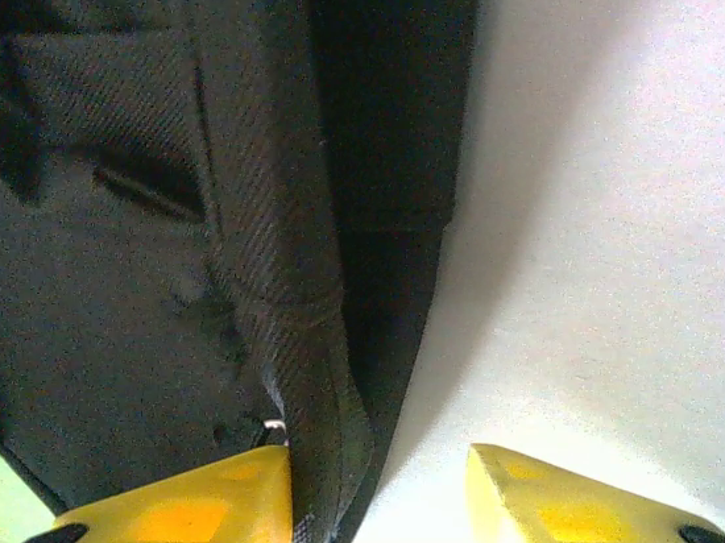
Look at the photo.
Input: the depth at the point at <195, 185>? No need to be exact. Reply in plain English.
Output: The point at <195, 185> is at a depth of 14 centimeters.
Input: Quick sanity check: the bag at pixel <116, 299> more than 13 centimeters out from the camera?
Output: Yes
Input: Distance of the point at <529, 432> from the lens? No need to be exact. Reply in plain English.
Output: Looking through the camera, the point at <529, 432> is about 11 centimeters away.
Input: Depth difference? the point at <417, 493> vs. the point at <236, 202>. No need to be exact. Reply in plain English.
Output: With the point at <236, 202> set to zero depth, the point at <417, 493> sits at 6 centimeters.
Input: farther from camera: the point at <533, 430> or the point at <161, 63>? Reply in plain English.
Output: Seen from the camera, of the point at <533, 430> and the point at <161, 63> the further one is the point at <161, 63>.
